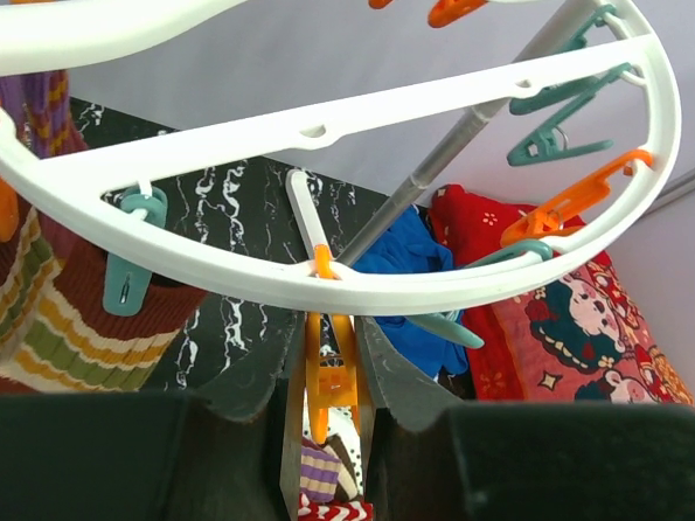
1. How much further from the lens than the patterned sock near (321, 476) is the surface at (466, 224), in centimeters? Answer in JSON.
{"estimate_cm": 33.2}
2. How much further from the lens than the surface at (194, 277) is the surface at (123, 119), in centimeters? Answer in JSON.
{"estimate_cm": 52.2}
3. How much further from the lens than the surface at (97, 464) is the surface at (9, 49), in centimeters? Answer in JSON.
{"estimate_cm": 10.6}
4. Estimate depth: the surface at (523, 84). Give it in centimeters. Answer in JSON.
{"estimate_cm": 20.5}
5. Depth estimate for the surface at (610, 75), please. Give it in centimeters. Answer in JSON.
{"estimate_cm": 21.9}
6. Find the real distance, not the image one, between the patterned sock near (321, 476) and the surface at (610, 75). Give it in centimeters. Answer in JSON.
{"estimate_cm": 41.4}
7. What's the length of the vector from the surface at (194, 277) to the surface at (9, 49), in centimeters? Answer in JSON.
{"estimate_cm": 9.3}
